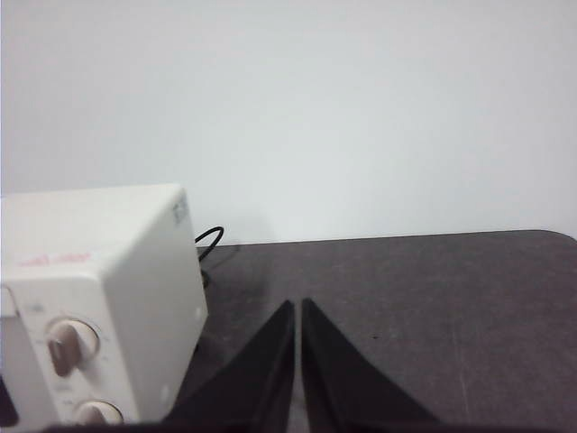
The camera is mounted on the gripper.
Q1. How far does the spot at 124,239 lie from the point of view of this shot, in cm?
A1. 31.4cm

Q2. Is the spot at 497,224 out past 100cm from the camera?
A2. No

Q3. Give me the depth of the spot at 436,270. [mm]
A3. 642mm

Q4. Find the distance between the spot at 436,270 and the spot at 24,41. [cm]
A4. 75.4cm

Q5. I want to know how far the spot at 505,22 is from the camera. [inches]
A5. 24.6in

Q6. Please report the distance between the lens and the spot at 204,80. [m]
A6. 0.670m

